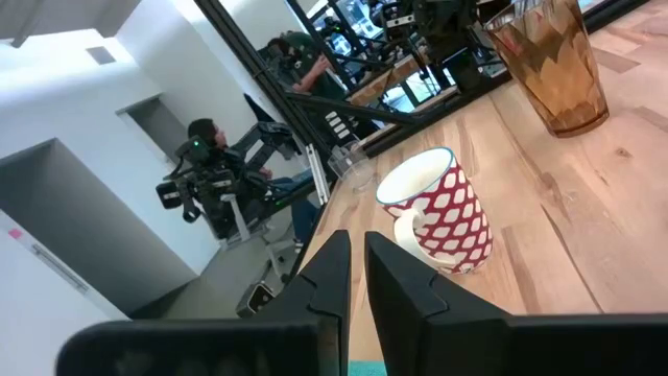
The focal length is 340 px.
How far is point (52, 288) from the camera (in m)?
2.815
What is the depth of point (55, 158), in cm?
344.5
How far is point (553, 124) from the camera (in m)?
0.400
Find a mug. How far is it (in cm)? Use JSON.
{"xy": [425, 194], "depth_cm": 28.8}
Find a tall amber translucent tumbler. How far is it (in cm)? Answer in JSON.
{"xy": [537, 31], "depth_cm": 33.9}
